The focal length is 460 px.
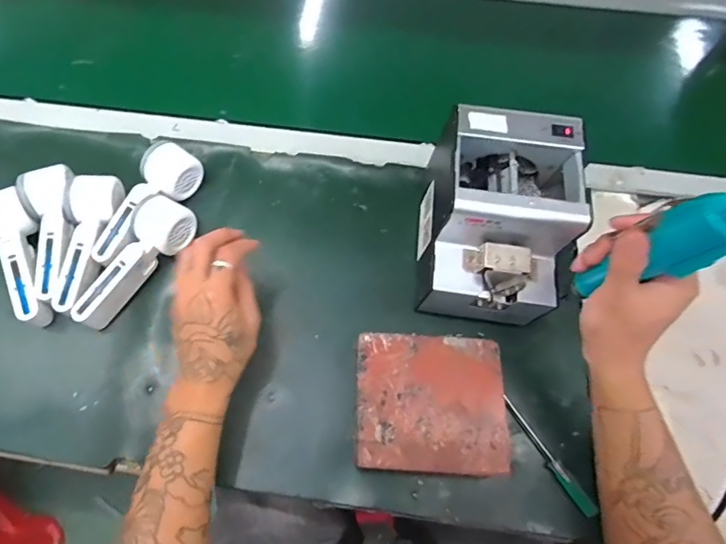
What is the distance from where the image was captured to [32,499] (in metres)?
0.965

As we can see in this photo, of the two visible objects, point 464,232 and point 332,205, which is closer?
point 464,232

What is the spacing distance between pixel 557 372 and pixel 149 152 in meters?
0.533

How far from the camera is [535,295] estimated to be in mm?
487

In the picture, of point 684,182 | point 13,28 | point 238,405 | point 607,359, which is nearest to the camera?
point 607,359

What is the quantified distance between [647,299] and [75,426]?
1.800ft

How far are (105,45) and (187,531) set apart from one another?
3.104 feet

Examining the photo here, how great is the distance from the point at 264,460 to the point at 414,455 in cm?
15.2

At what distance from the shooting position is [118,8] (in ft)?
2.825

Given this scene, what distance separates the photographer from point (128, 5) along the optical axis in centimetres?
86.1

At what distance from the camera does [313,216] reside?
574 mm

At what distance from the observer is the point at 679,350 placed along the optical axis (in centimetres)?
57.4

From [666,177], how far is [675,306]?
329 mm

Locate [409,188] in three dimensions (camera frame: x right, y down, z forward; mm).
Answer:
(55, -105, 591)

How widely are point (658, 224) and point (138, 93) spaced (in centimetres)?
98.8

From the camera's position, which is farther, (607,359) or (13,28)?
(13,28)

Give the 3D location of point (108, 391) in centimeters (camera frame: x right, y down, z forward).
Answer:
(-27.7, 13.0, 46.8)

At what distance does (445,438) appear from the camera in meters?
0.457

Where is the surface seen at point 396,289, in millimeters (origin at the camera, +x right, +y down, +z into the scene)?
(37, 21, 561)

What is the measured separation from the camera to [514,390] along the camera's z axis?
54.4cm

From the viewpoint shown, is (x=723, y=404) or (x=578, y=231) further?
(x=723, y=404)

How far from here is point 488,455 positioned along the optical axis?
459 millimetres

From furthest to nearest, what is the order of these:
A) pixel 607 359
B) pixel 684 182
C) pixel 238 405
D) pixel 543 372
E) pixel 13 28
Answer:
pixel 13 28 > pixel 684 182 > pixel 543 372 > pixel 238 405 > pixel 607 359
